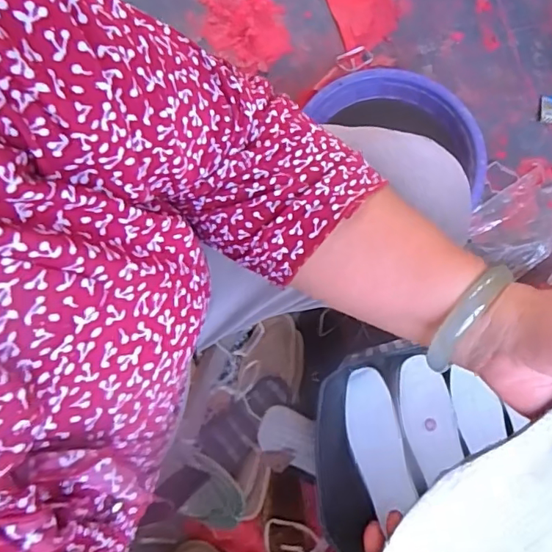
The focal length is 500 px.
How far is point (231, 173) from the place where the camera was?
30.6cm

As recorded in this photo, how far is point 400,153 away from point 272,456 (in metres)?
0.52

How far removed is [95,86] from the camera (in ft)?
0.68

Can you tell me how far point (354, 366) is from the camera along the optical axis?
0.73m

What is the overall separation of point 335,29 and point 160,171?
75.4 cm

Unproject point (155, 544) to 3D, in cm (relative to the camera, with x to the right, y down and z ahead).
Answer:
(-15.2, 35.2, 83.1)

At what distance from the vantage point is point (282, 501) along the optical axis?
2.650 feet

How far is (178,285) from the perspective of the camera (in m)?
0.29

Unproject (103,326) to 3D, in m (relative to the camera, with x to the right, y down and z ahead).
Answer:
(-0.075, 0.018, 0.257)

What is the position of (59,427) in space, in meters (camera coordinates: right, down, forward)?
(-0.093, 0.062, 0.266)

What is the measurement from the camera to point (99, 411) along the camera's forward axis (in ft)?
0.91

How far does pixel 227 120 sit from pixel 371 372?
1.724 ft

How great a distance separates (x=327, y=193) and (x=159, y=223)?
0.314ft

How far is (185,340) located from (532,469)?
0.20 metres

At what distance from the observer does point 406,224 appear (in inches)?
11.73

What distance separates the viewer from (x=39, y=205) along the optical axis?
22.0 centimetres

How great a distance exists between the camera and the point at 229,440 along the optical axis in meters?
0.80

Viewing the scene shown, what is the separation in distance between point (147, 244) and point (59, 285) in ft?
0.19
